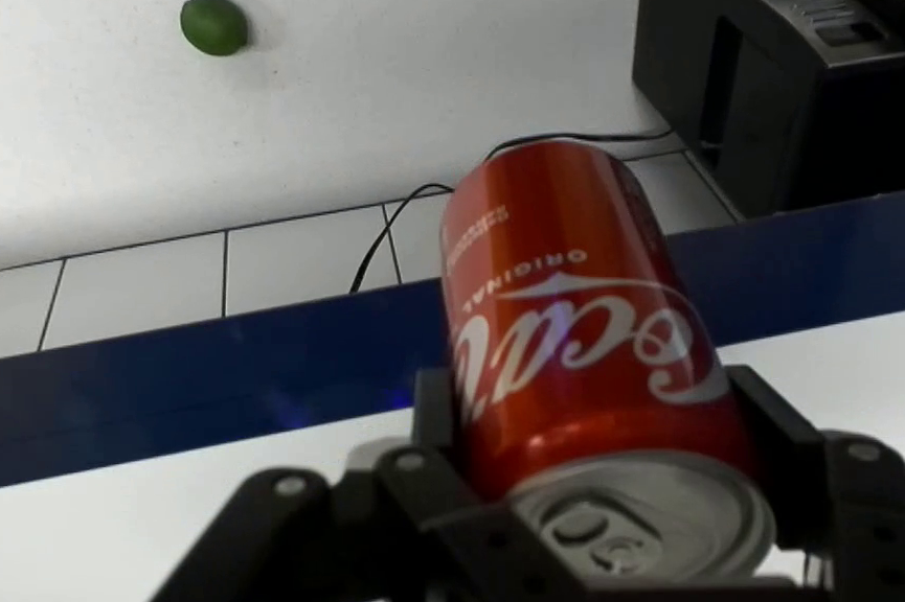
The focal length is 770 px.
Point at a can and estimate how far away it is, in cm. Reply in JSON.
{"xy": [603, 431], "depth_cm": 12.4}
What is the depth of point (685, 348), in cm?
14.1
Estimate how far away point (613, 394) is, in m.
0.128
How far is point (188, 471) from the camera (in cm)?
27.9
